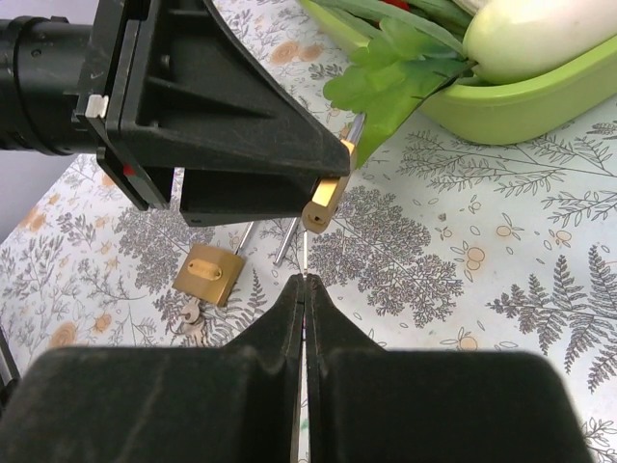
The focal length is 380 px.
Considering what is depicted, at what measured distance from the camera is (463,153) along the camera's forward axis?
11.40 inches

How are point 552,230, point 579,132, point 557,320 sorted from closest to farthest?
point 557,320
point 552,230
point 579,132

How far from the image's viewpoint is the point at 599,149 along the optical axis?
0.814ft

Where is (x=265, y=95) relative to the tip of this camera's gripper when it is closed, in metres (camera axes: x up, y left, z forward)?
(0.075, 0.016, 0.002)

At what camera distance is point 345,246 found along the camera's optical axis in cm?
29.6

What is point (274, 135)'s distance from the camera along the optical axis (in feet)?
0.482

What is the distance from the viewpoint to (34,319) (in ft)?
1.384

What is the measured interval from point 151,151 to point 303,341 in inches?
3.53

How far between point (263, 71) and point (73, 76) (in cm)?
7.6

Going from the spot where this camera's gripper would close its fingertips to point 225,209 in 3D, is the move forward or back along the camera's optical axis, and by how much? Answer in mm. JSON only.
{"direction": "forward", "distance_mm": 36}

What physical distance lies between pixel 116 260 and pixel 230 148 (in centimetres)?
33.0

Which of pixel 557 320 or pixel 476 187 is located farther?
pixel 476 187

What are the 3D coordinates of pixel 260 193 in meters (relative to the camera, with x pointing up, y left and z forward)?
(0.021, 0.024, 0.186)

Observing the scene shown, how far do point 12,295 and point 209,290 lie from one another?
0.323 m

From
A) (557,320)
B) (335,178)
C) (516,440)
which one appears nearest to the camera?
(516,440)

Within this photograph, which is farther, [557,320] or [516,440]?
[557,320]

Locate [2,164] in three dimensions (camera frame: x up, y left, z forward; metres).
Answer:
(0.103, 0.443, 0.541)

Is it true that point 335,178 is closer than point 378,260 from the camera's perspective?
Yes

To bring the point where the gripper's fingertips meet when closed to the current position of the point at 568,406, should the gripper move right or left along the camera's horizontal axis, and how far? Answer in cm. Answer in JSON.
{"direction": "right", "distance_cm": 2.3}

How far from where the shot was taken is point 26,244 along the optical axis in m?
0.506

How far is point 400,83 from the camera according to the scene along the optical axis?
20.8 centimetres

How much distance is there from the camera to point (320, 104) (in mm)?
384

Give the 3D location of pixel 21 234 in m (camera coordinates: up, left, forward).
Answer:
(0.001, 0.401, 0.523)

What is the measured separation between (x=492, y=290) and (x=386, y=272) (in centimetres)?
7.0

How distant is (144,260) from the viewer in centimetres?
38.9

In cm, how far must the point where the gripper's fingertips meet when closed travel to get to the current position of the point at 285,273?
16.0

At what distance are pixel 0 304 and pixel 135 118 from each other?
48.7 centimetres
